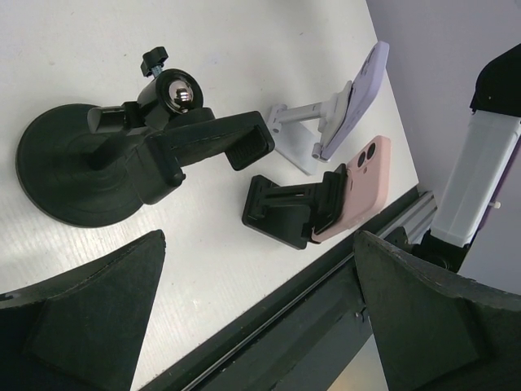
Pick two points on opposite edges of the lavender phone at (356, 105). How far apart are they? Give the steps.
Real size ≈ 13.0 cm
Edge pixels: (336, 150), (386, 43)
Apparent size = √((386 − 336)² + (150 − 43)²) = 118 px
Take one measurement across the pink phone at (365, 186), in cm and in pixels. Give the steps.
Real size ≈ 10.0 cm
Edge pixels: (343, 231), (389, 138)
Apparent size = √((389 − 343)² + (231 − 138)²) = 104 px
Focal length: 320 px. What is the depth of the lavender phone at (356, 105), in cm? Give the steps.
Distance from the camera = focal length × real size ÷ apparent size = 320 × 13.0 ÷ 118 = 35.3 cm
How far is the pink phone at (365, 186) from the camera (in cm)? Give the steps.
Distance from the camera = focal length × real size ÷ apparent size = 320 × 10.0 ÷ 104 = 30.8 cm
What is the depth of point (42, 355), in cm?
6.8
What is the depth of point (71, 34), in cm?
29.5
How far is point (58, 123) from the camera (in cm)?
26.8
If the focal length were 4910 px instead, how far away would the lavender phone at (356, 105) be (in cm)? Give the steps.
Distance from the camera = focal length × real size ÷ apparent size = 4910 × 13.0 ÷ 118 = 540.9 cm
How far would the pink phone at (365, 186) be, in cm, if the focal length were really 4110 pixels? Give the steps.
Distance from the camera = focal length × real size ÷ apparent size = 4110 × 10.0 ÷ 104 = 395.2 cm
